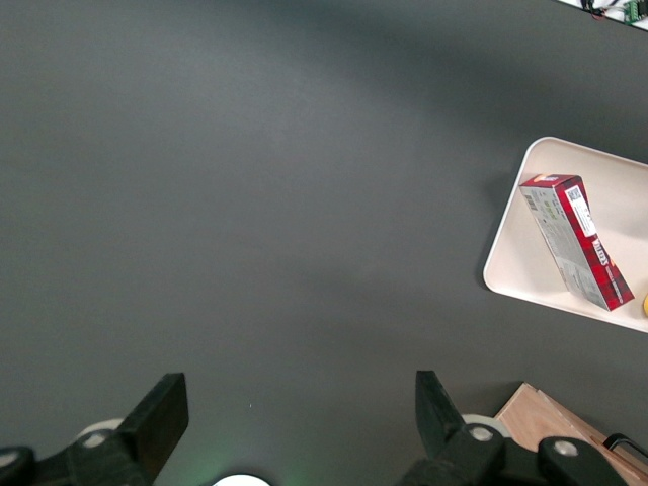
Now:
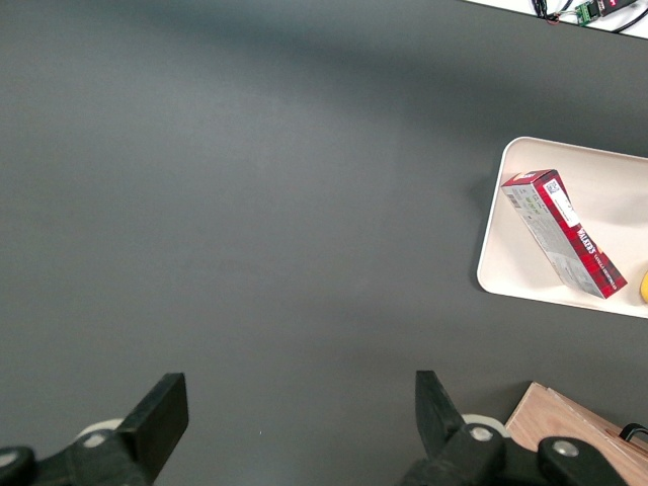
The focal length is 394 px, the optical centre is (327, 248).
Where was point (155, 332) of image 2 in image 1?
[153, 299]
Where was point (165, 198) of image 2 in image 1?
[174, 164]
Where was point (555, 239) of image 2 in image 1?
[567, 246]
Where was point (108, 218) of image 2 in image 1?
[114, 178]
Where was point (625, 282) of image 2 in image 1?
[632, 297]
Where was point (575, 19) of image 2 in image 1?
[622, 17]
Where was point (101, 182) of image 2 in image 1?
[109, 140]
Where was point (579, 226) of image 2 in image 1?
[595, 236]
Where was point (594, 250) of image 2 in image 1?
[607, 262]
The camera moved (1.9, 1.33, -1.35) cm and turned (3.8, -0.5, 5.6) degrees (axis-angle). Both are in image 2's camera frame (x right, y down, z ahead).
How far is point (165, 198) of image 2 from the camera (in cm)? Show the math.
Same point in image 1: (174, 164)
Lens distortion: small
With the camera's turn undone = (174, 164) rotated by (-3.8, 0.5, -5.6) degrees = (173, 206)
Shift in x = 173 - 165 = 8 px, too small to triangulate
Depth ≈ 65.9 cm
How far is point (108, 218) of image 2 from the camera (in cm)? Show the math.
Same point in image 1: (114, 178)
Lens distortion: small
With the camera's turn undone = (114, 178) rotated by (-3.8, 0.5, -5.6) degrees = (116, 226)
Shift in x = 116 - 108 = 8 px, too small to triangulate
Depth ≈ 66.3 cm
